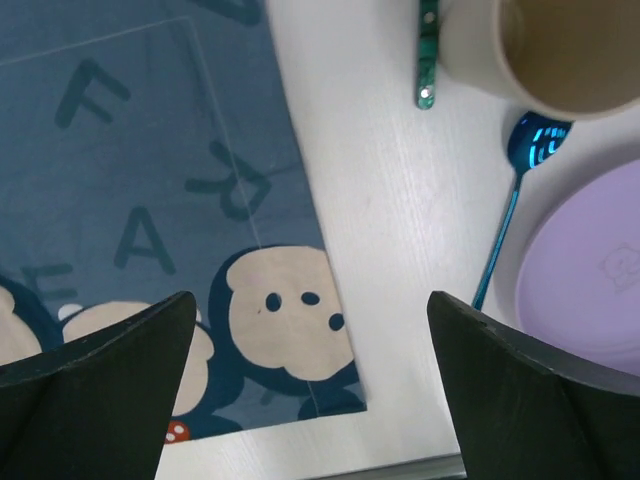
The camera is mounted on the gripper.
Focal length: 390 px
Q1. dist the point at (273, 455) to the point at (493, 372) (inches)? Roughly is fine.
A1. about 15 inches

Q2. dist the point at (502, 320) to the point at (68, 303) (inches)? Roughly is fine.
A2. about 15 inches

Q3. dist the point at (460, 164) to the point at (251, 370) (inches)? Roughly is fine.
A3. about 10 inches

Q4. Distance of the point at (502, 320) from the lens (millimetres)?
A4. about 348 millimetres

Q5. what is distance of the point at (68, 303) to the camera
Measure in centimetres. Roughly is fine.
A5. about 34 centimetres

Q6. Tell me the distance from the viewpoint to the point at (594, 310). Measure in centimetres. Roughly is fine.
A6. about 34 centimetres

